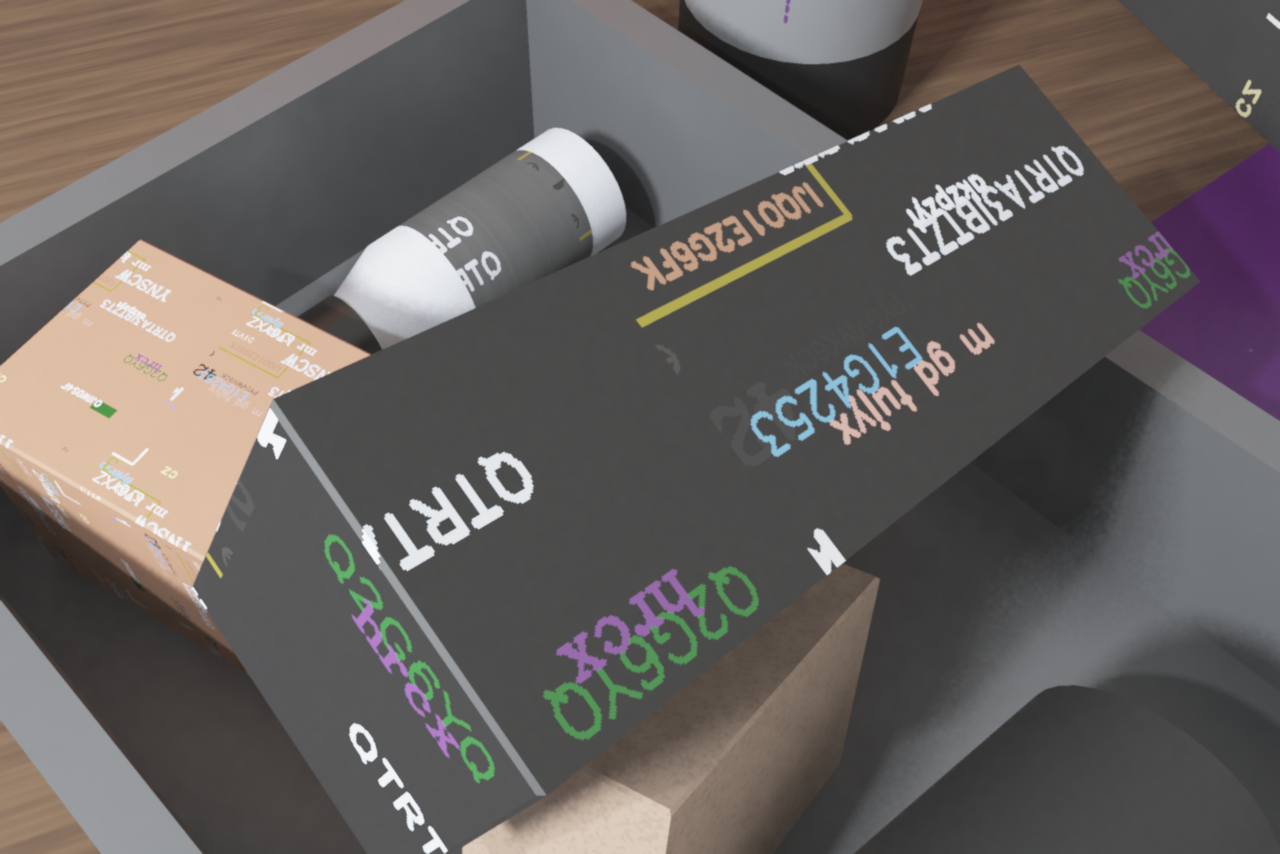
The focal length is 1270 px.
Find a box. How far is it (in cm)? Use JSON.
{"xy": [657, 453], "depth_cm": 19.9}
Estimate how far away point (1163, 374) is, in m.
0.32
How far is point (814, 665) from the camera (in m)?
0.27
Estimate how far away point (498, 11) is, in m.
0.41
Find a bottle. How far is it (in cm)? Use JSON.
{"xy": [479, 243], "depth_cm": 38.4}
